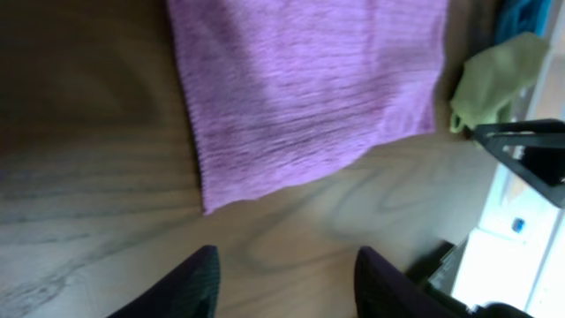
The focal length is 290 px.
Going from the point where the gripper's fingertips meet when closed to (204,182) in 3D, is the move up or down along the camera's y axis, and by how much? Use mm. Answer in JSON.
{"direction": "up", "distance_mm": 22}

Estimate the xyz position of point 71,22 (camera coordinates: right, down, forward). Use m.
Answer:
(-0.074, -0.047, 0.098)

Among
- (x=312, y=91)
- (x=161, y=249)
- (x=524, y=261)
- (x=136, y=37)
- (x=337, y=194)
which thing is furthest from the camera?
(x=524, y=261)

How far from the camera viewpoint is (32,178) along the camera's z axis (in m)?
0.10

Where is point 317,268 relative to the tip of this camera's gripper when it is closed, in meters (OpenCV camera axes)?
(0.030, 0.064, 0.164)

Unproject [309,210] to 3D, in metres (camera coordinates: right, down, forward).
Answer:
(0.019, 0.040, 0.226)

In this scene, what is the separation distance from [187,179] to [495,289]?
11.615 feet

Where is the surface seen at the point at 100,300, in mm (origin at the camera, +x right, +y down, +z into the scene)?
(-85, 65, 131)

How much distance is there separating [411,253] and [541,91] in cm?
100.8

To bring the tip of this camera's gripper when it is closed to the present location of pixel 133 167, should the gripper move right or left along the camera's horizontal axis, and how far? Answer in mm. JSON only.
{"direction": "left", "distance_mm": 66}

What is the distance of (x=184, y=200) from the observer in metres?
0.15

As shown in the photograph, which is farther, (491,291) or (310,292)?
(491,291)

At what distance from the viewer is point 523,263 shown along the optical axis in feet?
8.47

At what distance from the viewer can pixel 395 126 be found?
28.6 centimetres

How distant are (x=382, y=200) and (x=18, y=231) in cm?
29.9

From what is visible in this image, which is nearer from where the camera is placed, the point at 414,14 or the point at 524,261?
the point at 414,14

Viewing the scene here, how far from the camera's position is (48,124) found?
0.10 m

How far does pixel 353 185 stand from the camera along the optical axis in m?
0.27

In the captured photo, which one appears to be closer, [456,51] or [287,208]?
[287,208]

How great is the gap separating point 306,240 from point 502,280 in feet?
11.07

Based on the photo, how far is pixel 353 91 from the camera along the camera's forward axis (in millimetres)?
214

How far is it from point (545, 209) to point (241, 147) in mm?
3254

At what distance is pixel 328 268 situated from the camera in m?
0.28

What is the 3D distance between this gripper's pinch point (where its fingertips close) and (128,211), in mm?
78

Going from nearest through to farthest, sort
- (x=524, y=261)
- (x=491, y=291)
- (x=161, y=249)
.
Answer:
(x=161, y=249) → (x=524, y=261) → (x=491, y=291)

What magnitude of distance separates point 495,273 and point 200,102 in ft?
11.45

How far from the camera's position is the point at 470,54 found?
39.4 centimetres
